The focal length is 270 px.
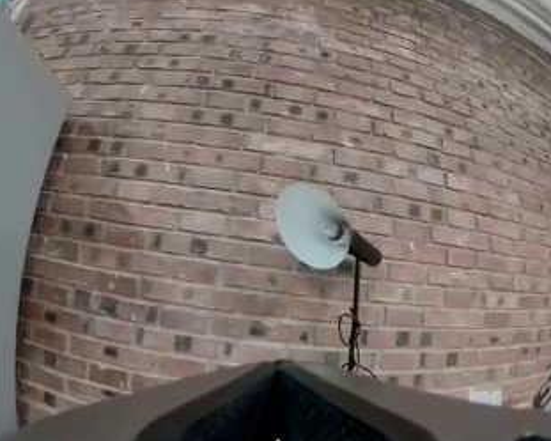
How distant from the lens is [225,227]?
634 millimetres

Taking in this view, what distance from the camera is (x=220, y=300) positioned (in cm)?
59.8

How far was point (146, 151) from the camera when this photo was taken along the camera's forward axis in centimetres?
64.9

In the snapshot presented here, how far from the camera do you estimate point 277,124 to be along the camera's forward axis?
2.317ft

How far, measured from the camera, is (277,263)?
0.631 m

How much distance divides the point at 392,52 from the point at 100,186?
1.031 m

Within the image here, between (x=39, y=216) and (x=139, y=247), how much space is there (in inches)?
12.36

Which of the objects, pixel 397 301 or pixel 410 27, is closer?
pixel 397 301

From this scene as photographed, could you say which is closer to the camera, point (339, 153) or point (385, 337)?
point (385, 337)

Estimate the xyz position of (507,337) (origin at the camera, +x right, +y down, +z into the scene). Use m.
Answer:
(0.757, 0.373, 0.661)

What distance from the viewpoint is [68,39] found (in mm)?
697

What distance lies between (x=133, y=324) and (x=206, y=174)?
0.409 metres

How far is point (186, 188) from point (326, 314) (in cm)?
46.3

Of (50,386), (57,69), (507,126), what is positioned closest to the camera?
(50,386)

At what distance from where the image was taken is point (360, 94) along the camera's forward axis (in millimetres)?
763

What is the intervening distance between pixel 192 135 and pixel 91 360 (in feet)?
2.060

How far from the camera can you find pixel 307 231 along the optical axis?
0.478 meters

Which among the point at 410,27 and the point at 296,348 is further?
the point at 410,27

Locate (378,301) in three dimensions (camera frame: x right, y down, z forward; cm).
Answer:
(26.3, 20.7, 64.0)

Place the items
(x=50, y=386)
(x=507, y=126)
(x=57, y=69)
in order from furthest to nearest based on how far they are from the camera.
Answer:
(x=507, y=126), (x=57, y=69), (x=50, y=386)

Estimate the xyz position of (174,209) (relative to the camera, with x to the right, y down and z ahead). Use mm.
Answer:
(-246, -27, 628)

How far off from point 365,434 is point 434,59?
120.0cm

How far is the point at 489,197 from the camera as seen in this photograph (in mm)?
752
